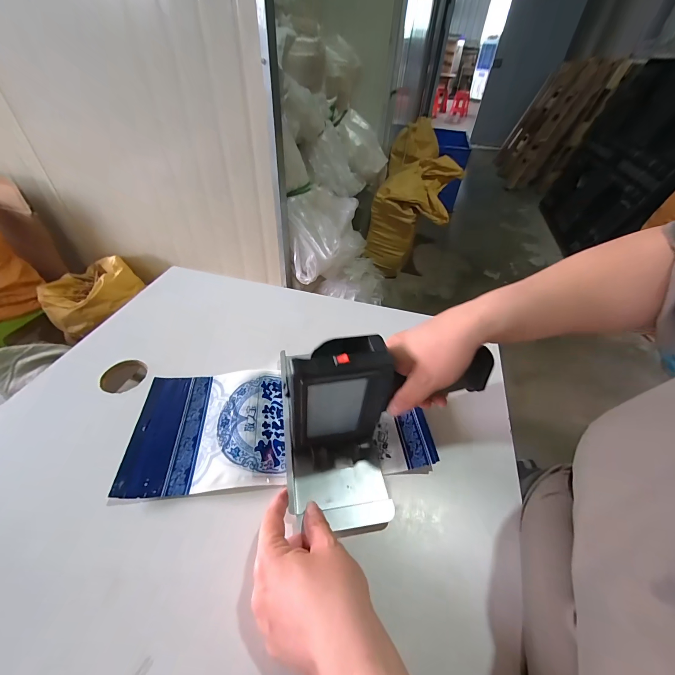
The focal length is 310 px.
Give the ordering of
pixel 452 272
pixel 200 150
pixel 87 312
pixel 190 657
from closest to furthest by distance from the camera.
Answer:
pixel 190 657, pixel 200 150, pixel 87 312, pixel 452 272

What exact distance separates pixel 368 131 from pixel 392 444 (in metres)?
1.610

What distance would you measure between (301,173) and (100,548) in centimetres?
123.3

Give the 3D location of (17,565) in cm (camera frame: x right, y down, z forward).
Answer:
(-27.9, 19.9, 26.9)

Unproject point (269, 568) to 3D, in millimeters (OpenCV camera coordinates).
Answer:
(-48, 164, 218)

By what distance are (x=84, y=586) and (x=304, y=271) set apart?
41.07 inches

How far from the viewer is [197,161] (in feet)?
3.382

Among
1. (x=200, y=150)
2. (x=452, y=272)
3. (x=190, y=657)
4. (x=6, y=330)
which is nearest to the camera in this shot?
(x=190, y=657)

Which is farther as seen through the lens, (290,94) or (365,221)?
(365,221)

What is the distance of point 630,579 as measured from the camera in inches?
6.36

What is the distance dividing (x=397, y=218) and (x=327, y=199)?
22.70 inches

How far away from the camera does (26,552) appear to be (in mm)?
277

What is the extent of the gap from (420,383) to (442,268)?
1.729m

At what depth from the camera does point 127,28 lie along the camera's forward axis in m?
0.821

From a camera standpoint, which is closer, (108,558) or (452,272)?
(108,558)

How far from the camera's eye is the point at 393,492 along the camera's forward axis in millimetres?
326

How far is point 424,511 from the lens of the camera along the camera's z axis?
1.030ft

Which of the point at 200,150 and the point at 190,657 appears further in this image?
the point at 200,150

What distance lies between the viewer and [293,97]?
1.106 m

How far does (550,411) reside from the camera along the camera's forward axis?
1.246 m

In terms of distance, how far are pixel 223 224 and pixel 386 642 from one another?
1220 millimetres

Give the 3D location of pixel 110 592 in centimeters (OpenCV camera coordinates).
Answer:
(-19.3, 21.7, 26.2)

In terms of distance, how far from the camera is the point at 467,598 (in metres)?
0.265
